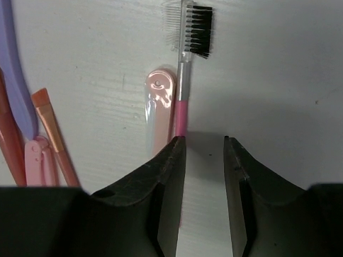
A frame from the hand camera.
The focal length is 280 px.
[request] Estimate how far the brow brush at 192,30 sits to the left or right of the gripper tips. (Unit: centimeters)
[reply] 0.6 centimetres to the left
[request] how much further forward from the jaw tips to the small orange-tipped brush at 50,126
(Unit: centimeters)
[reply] 1.4 centimetres
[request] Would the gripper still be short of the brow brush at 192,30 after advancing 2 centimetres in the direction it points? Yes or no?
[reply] yes
